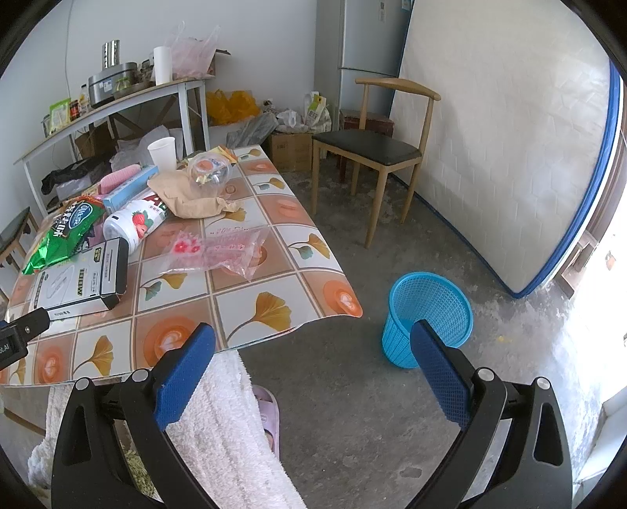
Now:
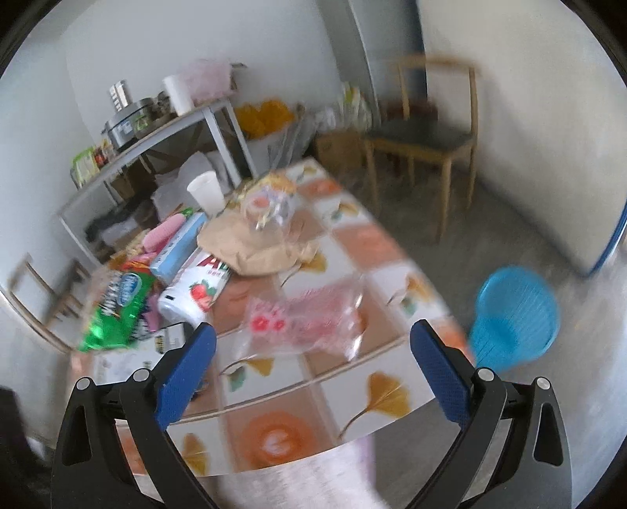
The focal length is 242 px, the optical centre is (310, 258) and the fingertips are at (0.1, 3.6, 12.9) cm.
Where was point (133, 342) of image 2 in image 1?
[75, 255]
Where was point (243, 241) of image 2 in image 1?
[184, 193]
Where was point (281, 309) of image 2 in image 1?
[200, 239]
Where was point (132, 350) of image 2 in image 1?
[72, 262]
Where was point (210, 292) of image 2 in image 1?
[147, 222]
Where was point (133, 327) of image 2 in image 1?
[77, 245]
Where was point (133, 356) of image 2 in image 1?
[72, 266]
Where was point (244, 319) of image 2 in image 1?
[168, 245]
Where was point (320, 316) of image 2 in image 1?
[229, 247]
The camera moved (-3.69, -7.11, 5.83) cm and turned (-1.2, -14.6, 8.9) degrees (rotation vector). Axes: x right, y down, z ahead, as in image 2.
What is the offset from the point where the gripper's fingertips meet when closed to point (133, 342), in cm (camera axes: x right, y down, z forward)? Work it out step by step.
Same point in image 1: (75, 255)
Lens distortion: too large to triangulate
Estimated depth: about 23.5 cm
Right of the camera: about -22.7 cm
Down from the camera: about 10.7 cm
Offset = (right, down, depth) - fingertips = (-22.7, 10.7, 23.5) - (0.1, 3.6, 12.9) = (-22.8, 7.1, 10.6) cm
Would closing now pinch that exact spot? no
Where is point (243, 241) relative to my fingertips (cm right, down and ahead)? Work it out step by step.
Same point in image 1: (184, 193)
Lens distortion: too large to triangulate
Estimated depth: about 34.8 cm
Right of the camera: about -9.8 cm
Down from the camera: about -2.5 cm
Offset = (right, down, depth) - fingertips = (-9.8, -2.5, 34.8) - (0.1, 3.6, 12.9) = (-9.9, -6.1, 21.9) cm
Would closing now pinch that exact spot? no
